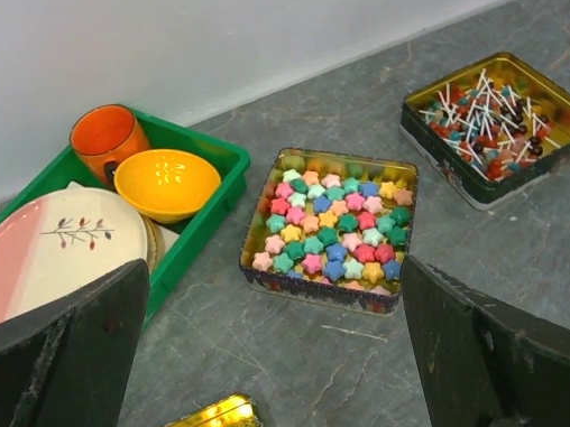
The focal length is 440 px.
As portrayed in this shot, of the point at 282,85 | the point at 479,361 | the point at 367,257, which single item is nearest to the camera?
the point at 479,361

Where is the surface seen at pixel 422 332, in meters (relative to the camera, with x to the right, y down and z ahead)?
(0.040, 0.035, 0.128)

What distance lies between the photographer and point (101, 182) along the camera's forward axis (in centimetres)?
60.9

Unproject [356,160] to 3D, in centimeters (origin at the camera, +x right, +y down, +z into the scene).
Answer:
(8.5, -6.3, 52.6)

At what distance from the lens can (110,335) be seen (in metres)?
0.113

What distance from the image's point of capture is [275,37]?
64.7 centimetres

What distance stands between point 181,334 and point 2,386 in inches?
17.04

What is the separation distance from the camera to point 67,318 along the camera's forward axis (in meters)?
0.091

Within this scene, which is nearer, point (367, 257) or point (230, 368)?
point (230, 368)

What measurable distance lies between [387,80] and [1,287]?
1.911 feet

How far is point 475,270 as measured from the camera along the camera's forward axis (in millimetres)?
481

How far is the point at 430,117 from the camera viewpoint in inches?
23.24

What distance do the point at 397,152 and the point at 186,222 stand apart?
0.953 feet

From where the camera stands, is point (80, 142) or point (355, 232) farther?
point (80, 142)

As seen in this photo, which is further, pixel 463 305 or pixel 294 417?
pixel 294 417

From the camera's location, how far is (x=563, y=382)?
6.5 cm

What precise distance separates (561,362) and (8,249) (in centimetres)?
58.1

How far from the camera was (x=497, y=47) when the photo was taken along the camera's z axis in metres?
0.676

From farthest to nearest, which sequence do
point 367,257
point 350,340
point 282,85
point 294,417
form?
point 282,85 → point 367,257 → point 350,340 → point 294,417

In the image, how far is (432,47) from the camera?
2.279 feet

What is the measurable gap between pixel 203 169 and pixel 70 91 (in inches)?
8.40

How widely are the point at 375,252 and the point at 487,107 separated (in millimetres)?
266

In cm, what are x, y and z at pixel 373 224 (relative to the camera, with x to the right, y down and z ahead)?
(10.2, 1.3, 51.1)
